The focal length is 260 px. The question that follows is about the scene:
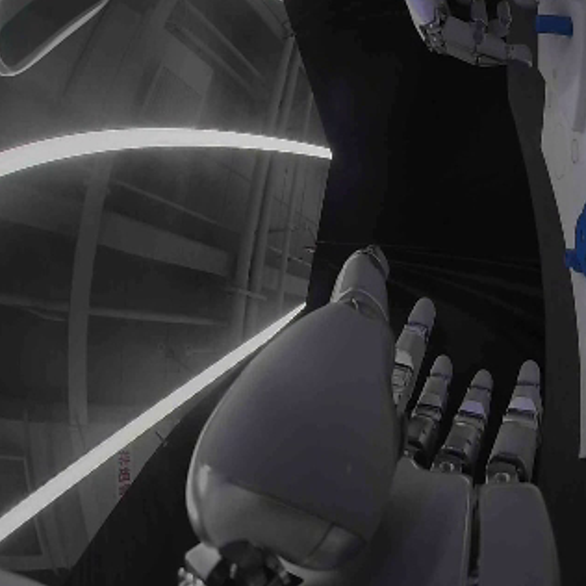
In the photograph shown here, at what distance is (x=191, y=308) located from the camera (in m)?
2.30

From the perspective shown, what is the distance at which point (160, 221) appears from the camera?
2.09 m

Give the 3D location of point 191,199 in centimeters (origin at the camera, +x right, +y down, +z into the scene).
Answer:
(-94.3, -68.0, 222.3)

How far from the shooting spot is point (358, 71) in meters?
1.15

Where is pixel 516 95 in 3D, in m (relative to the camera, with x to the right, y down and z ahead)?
(0.431, -0.332, 0.320)

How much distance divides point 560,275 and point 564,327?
5.2 cm

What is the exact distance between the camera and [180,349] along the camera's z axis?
7.807 feet

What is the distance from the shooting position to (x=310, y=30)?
3.714 ft

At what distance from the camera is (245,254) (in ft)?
7.02

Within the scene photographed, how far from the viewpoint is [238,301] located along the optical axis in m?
2.17

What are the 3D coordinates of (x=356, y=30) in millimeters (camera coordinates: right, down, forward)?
(266, -1047, 979)

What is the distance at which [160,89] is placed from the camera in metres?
1.93

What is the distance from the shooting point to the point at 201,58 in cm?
208.6
